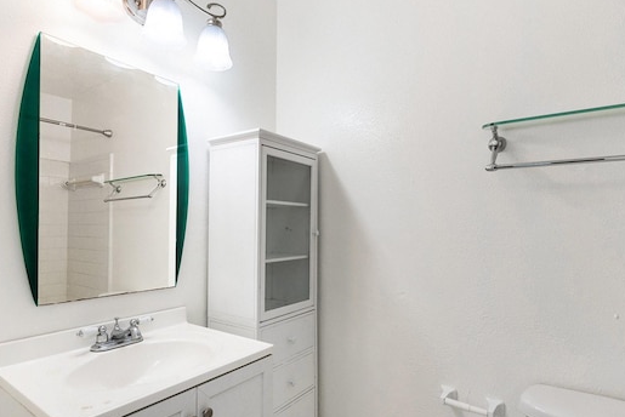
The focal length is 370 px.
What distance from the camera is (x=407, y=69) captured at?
5.14ft

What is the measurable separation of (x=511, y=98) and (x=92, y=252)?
1.52 metres

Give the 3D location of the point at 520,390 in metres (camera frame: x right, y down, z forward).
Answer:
(0.70, 0.62, 1.29)

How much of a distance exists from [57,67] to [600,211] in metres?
1.72

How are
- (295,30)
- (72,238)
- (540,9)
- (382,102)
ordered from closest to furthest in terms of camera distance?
1. (72,238)
2. (540,9)
3. (382,102)
4. (295,30)

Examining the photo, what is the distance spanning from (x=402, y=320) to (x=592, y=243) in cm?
69

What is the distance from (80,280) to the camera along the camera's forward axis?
1.10 meters

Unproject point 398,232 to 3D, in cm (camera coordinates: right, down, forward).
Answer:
(36, 10, 156)

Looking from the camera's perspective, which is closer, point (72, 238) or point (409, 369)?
point (72, 238)

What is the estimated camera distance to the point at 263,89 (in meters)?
1.88

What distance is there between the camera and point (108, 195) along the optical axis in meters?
1.20

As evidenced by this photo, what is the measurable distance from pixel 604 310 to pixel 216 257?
4.36 feet

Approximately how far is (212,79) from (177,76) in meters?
0.19

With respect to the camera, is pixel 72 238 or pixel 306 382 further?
pixel 306 382

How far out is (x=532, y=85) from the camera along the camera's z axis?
132 centimetres

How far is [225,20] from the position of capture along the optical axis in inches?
66.3

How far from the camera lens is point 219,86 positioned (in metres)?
1.62

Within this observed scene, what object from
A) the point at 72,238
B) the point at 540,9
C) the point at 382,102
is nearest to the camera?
the point at 72,238

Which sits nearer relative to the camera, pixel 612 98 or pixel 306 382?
pixel 612 98

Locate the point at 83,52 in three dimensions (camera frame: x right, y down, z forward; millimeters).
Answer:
(-742, -504, 1135)

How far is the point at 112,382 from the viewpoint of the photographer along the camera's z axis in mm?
1042

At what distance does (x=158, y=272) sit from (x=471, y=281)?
3.83 ft

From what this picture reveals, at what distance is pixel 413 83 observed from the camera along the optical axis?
155 centimetres
